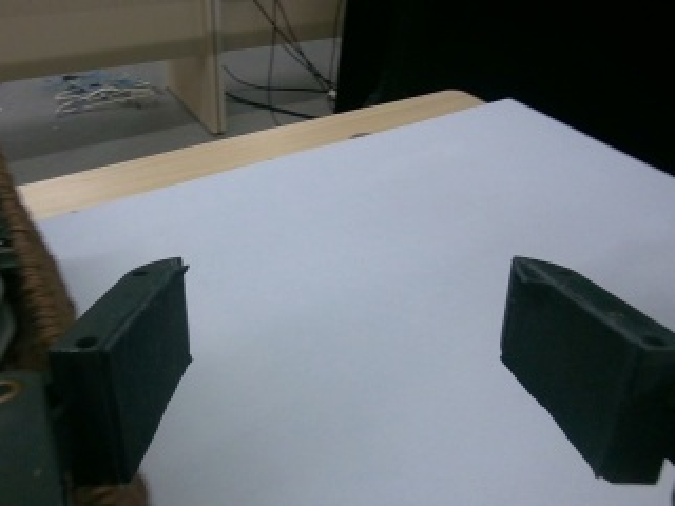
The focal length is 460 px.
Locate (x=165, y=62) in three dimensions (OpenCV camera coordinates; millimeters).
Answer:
(-774, -859, 2010)

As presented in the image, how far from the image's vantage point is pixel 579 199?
48.1cm

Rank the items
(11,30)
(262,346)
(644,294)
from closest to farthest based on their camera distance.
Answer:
1. (262,346)
2. (644,294)
3. (11,30)

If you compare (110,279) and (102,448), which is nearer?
(102,448)

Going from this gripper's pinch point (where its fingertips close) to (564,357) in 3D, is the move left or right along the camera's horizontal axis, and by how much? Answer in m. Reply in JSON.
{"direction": "right", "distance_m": 0.038}

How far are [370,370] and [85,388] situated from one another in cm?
25.3

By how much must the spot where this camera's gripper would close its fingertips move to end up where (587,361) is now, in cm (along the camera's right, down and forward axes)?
(3.9, 1.1, -3.5)

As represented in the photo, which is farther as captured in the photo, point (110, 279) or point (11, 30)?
point (11, 30)

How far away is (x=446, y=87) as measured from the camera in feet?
4.486

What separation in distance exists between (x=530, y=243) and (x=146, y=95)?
2042mm

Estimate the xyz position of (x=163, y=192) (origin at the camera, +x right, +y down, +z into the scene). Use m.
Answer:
(-0.166, -0.057, 0.426)

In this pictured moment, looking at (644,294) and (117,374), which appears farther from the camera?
(644,294)

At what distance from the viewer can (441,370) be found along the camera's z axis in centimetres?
30.9

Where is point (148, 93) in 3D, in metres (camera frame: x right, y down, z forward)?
(-0.867, -0.731, 2.046)

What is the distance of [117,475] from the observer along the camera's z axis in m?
0.068

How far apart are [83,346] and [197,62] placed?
72.43 inches

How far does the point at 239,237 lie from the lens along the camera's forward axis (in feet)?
1.277

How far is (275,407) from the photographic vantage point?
27.5 cm

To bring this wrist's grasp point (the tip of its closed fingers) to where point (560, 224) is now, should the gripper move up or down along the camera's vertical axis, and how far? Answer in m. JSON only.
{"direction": "up", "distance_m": 0.035}

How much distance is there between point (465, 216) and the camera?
1.448 ft

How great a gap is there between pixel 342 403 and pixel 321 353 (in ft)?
0.129

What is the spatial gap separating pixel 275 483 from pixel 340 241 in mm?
207

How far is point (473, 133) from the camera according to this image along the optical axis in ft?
1.868

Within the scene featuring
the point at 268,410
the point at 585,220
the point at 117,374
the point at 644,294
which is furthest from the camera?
the point at 585,220

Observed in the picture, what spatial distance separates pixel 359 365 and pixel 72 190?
34.7cm

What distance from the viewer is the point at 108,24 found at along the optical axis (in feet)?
4.465

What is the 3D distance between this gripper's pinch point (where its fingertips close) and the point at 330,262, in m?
0.262
